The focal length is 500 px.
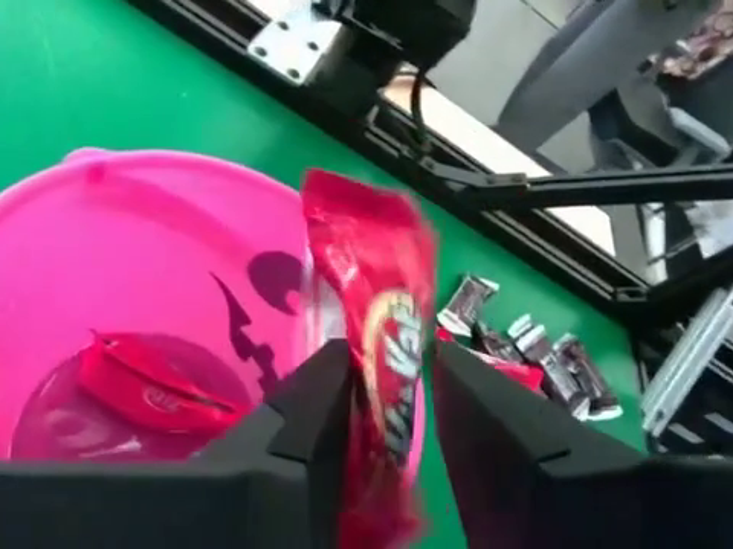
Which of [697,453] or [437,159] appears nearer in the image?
[437,159]

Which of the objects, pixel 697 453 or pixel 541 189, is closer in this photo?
pixel 541 189

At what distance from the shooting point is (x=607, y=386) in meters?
0.403

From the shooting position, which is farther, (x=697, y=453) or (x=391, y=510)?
(x=697, y=453)

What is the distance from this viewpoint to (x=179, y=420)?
0.752ft

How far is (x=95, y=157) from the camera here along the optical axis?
0.505ft

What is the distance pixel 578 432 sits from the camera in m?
0.067

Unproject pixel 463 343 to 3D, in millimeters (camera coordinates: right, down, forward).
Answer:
(71, 51, 365)

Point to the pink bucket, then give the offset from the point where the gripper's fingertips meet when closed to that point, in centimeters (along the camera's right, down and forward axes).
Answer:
(89,290), offset (-11.6, -1.4, 8.1)

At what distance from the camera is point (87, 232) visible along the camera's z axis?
0.550 feet

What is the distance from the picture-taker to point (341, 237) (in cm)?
10.2

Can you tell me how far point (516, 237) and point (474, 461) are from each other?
15.64 inches

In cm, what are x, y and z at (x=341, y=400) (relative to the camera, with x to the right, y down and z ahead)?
(-0.4, 2.1, 8.2)

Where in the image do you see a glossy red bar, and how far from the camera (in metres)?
[371,366], 0.091 metres

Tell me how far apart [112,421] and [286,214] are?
0.127 m

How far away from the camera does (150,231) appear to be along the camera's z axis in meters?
0.190

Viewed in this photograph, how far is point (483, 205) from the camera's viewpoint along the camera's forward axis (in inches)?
17.19

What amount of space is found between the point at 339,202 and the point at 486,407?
54 millimetres

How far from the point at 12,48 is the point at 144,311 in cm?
20.9
